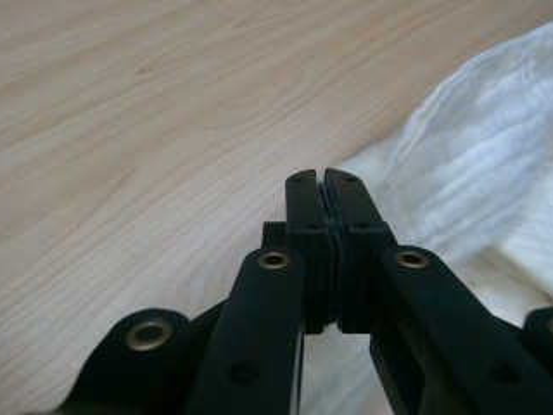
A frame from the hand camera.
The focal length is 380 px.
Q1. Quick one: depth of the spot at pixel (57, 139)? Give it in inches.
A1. 8.5

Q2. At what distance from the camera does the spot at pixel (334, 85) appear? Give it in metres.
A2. 0.239

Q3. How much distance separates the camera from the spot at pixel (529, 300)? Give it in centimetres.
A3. 16.8

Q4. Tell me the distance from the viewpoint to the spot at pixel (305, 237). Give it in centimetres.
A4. 8.5

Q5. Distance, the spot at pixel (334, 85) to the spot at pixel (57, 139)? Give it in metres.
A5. 0.166

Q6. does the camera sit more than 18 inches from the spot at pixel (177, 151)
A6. no

